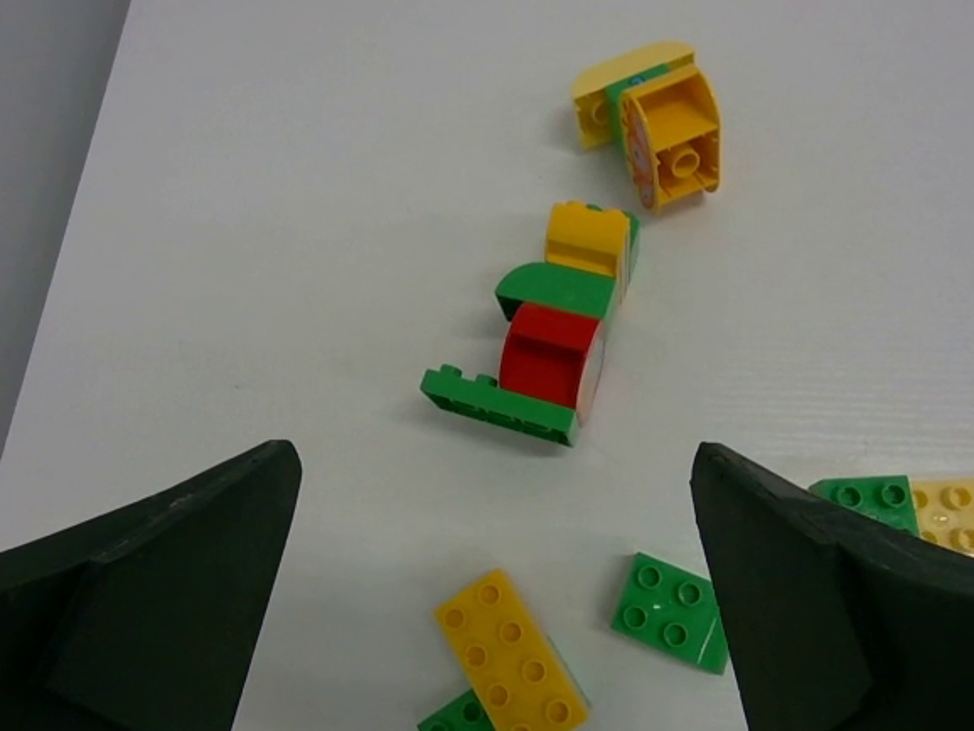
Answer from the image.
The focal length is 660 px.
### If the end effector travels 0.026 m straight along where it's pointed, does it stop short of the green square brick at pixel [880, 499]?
Yep.

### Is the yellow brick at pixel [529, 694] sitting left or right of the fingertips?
Right!

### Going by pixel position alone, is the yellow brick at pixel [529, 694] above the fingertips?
Nope.

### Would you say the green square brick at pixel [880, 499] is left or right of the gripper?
I'd say right.

